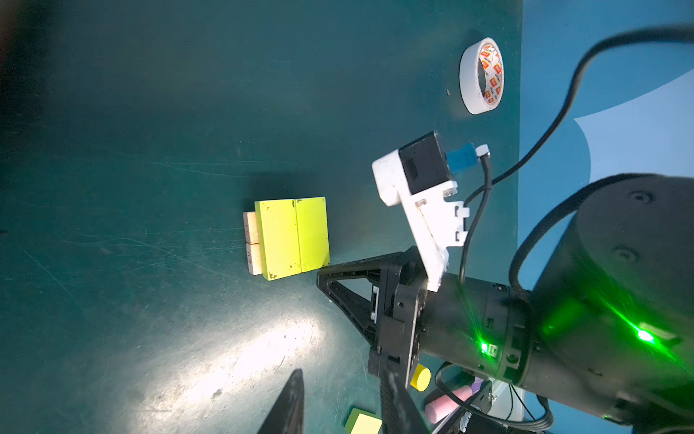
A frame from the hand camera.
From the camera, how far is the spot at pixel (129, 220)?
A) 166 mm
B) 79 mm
A) 166 mm

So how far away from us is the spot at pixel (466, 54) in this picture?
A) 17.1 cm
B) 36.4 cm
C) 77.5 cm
B) 36.4 cm

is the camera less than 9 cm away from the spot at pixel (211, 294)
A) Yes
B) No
B) No

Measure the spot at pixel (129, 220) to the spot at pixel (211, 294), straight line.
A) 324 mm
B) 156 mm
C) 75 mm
C) 75 mm

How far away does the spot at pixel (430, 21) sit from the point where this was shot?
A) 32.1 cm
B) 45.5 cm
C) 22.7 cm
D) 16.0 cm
A) 32.1 cm

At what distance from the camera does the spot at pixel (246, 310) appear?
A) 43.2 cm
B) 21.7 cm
B) 21.7 cm

